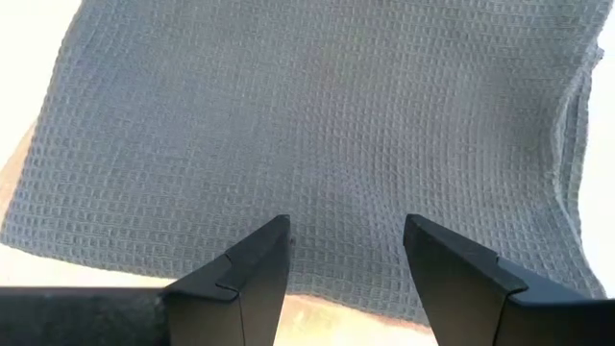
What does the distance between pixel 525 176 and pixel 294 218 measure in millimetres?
103

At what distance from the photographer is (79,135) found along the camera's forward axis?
4.81 inches

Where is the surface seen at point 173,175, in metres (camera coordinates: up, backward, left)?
(0.000, -0.123, 0.054)

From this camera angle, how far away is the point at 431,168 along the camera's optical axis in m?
0.135

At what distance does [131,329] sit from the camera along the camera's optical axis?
0.037 m

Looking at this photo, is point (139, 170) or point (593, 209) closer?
point (139, 170)

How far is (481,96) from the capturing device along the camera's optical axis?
14.6 cm

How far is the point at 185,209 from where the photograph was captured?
120mm

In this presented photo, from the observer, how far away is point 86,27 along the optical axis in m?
0.135

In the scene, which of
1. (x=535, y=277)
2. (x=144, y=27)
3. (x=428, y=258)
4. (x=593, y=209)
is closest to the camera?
(x=535, y=277)

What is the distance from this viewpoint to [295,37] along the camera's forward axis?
14.9 cm

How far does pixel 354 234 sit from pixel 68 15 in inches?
7.92

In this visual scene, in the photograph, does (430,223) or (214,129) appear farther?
(214,129)

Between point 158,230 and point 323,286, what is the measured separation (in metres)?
0.065

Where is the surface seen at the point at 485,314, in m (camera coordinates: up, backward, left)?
(-0.028, -0.061, -0.035)

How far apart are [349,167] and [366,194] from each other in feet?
0.044

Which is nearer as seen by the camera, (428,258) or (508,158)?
(428,258)

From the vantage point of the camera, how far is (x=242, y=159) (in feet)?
0.423

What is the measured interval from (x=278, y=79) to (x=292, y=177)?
0.048 m

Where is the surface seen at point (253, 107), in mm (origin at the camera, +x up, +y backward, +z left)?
(30, -138, 25)

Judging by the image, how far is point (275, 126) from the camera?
13.6 centimetres

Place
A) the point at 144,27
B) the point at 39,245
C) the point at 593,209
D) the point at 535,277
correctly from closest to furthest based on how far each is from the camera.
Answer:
the point at 535,277, the point at 39,245, the point at 144,27, the point at 593,209

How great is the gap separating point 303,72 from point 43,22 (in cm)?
15.6
